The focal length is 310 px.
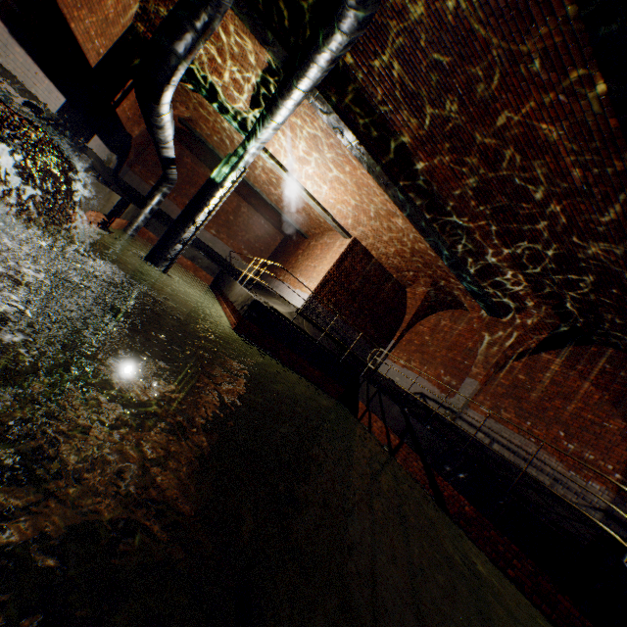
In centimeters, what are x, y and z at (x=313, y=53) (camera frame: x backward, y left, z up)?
(-544, 1, 451)

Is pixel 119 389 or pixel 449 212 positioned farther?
pixel 119 389

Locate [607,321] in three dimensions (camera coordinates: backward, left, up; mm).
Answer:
(-7598, -7135, -202)

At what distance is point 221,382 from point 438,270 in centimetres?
840

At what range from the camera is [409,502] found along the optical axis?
7.82m

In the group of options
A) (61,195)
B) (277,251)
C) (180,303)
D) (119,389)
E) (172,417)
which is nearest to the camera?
(61,195)

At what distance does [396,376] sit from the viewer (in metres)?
13.6

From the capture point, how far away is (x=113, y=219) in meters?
10.9

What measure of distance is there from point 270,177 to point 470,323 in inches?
423

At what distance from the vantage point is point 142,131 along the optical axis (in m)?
15.2

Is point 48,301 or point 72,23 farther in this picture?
point 48,301

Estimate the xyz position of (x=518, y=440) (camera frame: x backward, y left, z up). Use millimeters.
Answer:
(-8875, -5810, -3592)

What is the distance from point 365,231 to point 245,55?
6.65 metres

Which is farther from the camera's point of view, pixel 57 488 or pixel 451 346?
pixel 451 346

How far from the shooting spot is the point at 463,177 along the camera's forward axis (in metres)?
6.63

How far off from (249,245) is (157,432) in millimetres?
14748

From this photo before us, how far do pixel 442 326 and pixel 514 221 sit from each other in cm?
714

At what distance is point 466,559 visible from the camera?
6.31 m

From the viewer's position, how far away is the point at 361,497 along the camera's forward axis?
29.1 feet

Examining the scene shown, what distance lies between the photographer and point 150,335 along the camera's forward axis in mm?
15828

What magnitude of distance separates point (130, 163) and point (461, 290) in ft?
58.5

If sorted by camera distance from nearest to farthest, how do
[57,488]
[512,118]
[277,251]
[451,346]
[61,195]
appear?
1. [512,118]
2. [61,195]
3. [57,488]
4. [451,346]
5. [277,251]

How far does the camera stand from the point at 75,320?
11789mm
